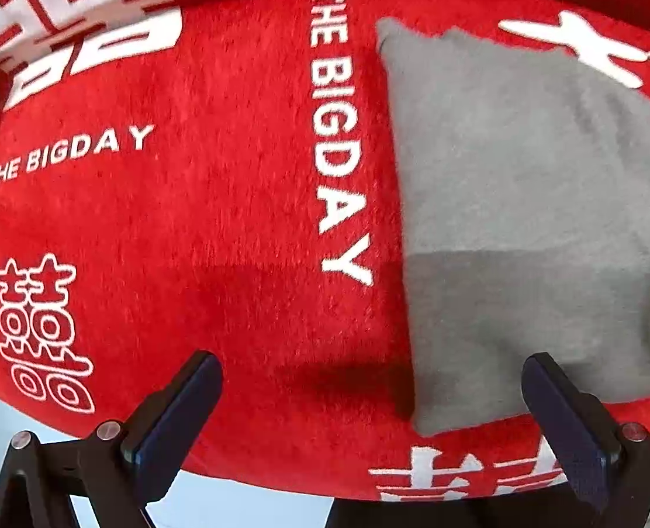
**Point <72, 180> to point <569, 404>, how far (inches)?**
~17.5 inches

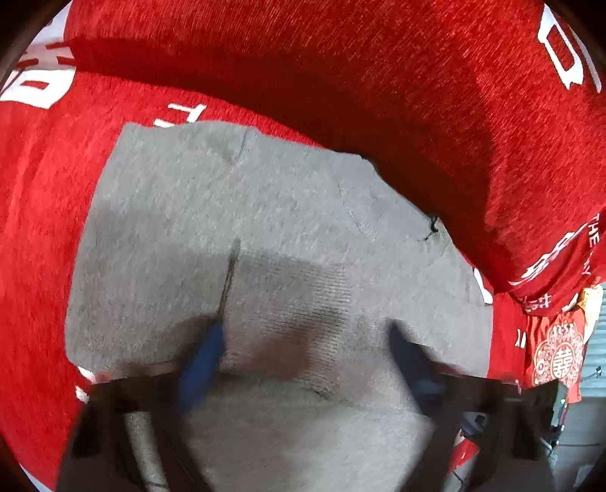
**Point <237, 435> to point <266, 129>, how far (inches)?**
~9.6 inches

